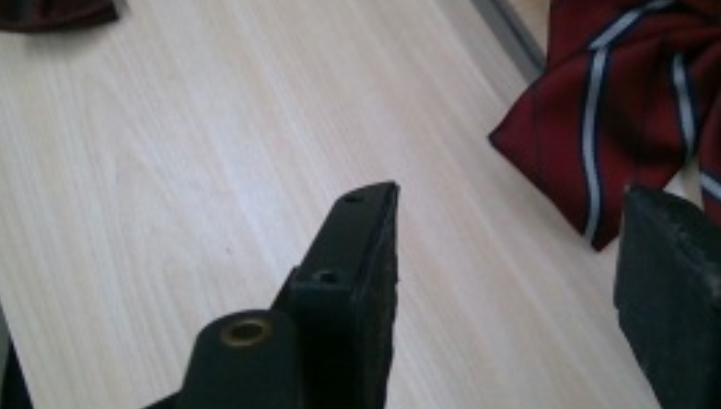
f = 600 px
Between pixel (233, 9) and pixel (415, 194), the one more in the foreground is pixel (415, 194).
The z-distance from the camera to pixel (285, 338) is 69 millimetres.
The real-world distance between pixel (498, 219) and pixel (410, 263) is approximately 37 millimetres.
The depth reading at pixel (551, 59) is 194 millimetres.
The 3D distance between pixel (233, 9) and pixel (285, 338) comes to 229 millimetres.
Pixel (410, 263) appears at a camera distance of 227 millimetres.
